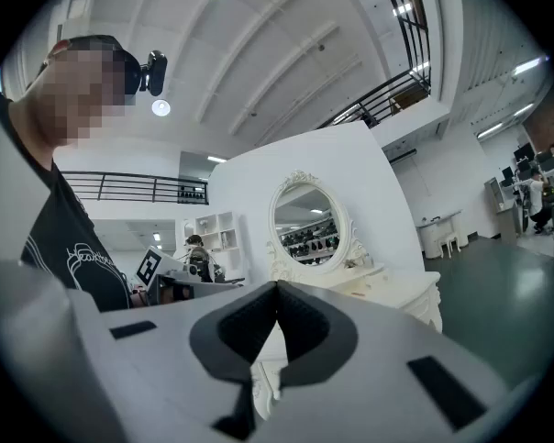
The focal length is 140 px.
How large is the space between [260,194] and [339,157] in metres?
1.24

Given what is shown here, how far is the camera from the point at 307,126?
15.732 ft

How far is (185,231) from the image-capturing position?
6.898 ft

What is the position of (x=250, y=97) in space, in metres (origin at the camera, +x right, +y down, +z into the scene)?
(-0.916, -4.265, 3.732)

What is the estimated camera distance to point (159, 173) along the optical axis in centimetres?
323.7

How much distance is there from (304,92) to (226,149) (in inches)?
142.90

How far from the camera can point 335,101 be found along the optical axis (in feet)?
13.40

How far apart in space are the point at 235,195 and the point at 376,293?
2.48 m

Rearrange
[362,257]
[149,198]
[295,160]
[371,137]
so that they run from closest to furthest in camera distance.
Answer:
[362,257]
[371,137]
[295,160]
[149,198]

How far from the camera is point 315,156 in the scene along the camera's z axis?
1358mm

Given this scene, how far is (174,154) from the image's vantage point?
3.63 metres

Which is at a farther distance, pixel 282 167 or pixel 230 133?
pixel 230 133

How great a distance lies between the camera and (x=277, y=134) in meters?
5.12

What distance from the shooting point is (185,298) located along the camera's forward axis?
0.539 ft

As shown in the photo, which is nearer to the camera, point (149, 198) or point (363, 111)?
point (363, 111)

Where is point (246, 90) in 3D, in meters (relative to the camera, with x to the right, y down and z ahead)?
(-1.033, -4.332, 3.443)

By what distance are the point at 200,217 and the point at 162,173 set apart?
277.6 cm

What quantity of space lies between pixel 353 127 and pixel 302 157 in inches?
25.07

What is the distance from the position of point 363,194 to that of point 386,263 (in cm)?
58.6

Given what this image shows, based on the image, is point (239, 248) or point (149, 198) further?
point (149, 198)

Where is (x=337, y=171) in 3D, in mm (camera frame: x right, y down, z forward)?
(573, -471, 1187)

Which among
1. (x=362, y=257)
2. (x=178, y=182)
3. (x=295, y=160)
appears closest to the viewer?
(x=362, y=257)

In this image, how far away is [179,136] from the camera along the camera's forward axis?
3.69 meters
